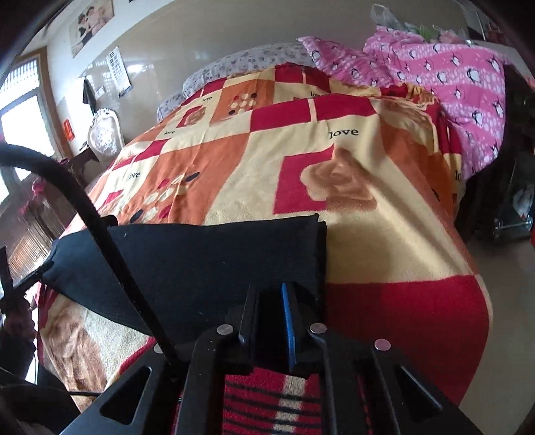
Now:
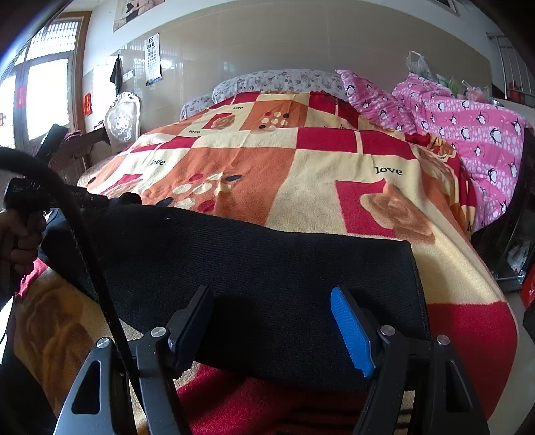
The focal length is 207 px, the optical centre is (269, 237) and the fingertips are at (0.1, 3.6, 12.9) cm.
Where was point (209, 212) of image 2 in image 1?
[165, 219]
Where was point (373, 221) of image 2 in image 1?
[306, 195]
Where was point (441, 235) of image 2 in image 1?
[381, 197]
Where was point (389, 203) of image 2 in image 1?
[334, 170]
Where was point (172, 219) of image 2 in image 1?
[128, 235]
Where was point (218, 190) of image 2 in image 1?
[176, 194]
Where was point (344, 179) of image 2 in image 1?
[294, 153]
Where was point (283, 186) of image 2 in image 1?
[231, 175]
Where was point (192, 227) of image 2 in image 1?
[139, 239]
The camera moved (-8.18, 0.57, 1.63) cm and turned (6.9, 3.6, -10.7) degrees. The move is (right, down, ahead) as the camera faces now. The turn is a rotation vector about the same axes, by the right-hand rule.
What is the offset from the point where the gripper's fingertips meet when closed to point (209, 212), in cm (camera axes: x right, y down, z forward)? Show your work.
In image 1: (165, 219)
Lens distortion: too large to triangulate
Depth by eye ~ 23.7 cm
Right of the camera ~ -7.1 cm
Down from the camera ~ -3.0 cm
Offset = (right, down, depth) - fingertips = (-7.1, -3.0, 23.7) - (0.1, 3.6, 12.9) = (-7.2, -6.6, 10.8) cm
Between the fingers? no
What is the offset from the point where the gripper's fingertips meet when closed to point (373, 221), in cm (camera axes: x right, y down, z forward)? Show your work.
In image 1: (306, 195)
Lens distortion: too large to triangulate
Depth by eye ~ 20.2 cm
Right of the camera ~ 11.3 cm
Down from the camera ~ -1.8 cm
Offset = (right, down, depth) - fingertips = (11.3, -1.8, 20.2) - (0.1, 3.6, 12.9) = (11.2, -5.4, 7.3) cm
Between the fingers? no
